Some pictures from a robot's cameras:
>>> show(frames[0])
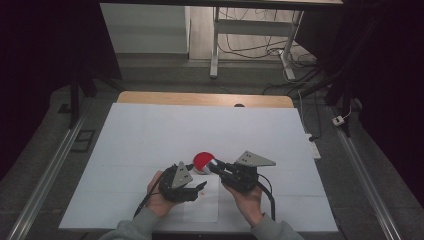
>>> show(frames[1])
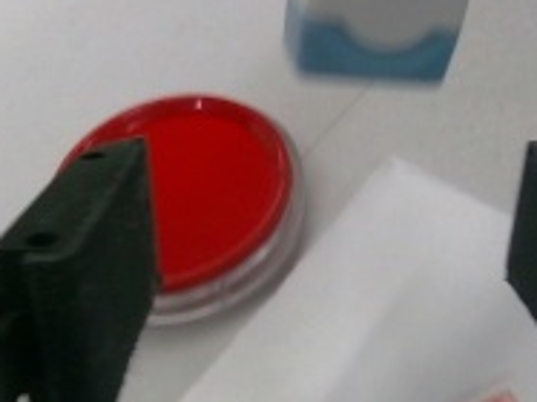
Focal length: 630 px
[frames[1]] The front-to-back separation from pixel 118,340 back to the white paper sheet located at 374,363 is 6.6 centimeters.
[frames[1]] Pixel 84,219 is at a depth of 8.4 centimeters.
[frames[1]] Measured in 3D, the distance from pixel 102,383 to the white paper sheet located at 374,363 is 9.1 centimeters.
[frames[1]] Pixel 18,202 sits 21.7 centimeters from the camera.
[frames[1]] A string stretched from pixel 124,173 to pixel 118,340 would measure 2.6 centimeters.
